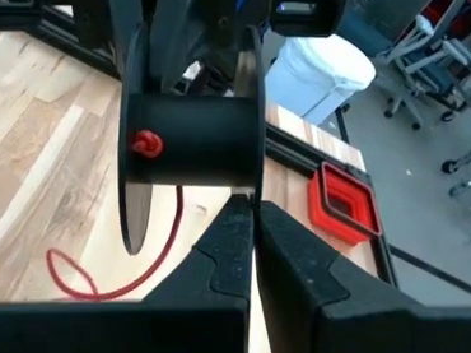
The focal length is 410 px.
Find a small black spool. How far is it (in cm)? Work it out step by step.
Location: (208, 128)
Edges: (120, 140), (264, 140)
Apparent size = 264 − 120 = 144 px
Real size ≈ 4.0 cm
Depth = focal length × real size ÷ apparent size = 410 × 4.0 ÷ 144 = 11.4 cm
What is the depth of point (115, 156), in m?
0.540
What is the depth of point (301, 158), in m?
0.746
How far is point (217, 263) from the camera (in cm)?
6.9
